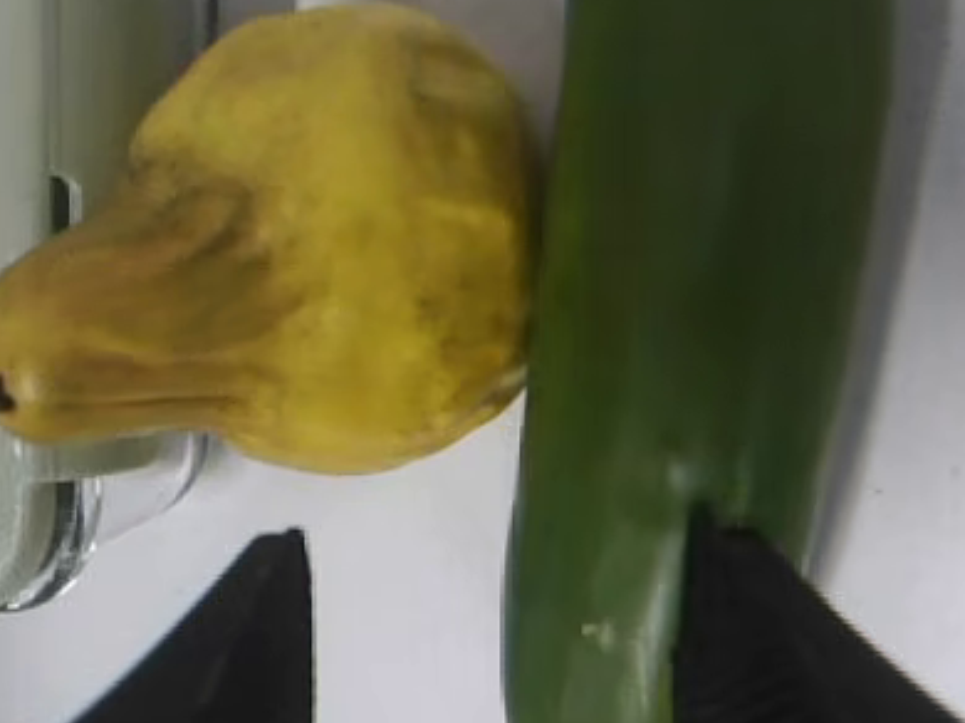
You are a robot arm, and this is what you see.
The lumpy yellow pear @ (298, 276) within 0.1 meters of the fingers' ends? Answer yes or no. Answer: Yes
